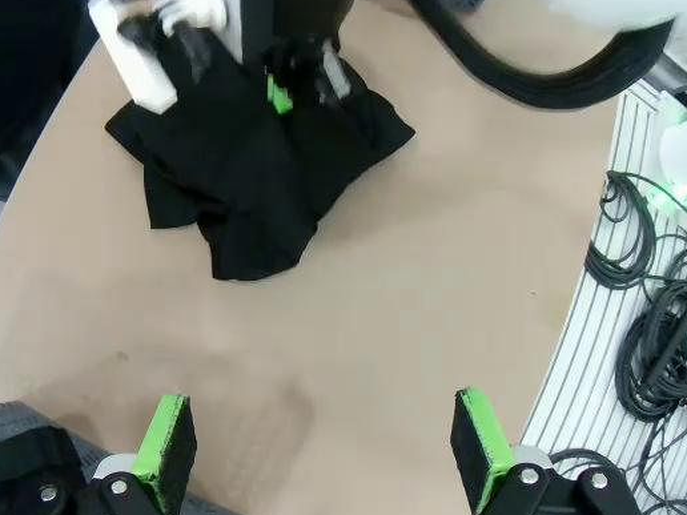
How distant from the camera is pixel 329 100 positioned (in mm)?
295

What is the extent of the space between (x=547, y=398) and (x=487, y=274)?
27.7 centimetres

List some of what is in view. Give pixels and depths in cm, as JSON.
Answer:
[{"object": "black garment", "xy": [261, 167], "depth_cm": 40.2}]

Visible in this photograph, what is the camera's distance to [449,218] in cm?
48.4

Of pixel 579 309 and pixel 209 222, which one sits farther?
pixel 579 309

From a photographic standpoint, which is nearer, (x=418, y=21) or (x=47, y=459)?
(x=47, y=459)

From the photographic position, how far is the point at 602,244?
26.24 inches

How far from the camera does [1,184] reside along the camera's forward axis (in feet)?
1.881

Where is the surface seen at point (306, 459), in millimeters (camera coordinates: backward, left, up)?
(-438, 33, -196)

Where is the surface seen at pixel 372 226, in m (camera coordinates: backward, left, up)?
(-0.470, -0.028, 0.030)

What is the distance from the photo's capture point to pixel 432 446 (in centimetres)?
45.8

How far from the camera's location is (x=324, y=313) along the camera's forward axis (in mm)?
455

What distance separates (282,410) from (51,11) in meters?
0.542

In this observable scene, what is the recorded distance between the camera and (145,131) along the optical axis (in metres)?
0.407

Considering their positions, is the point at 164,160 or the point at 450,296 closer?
the point at 164,160

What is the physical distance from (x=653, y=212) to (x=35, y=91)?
0.953 m

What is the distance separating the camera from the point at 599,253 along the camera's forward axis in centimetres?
66.3

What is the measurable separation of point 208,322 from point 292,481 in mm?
175
